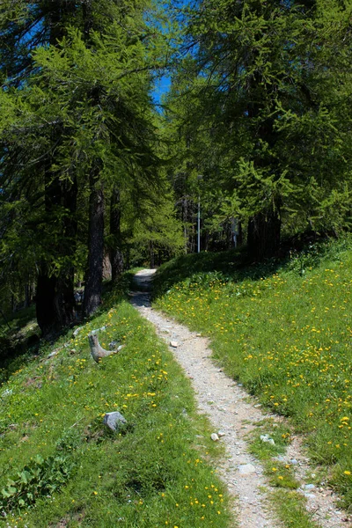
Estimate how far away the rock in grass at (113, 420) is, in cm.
568.4
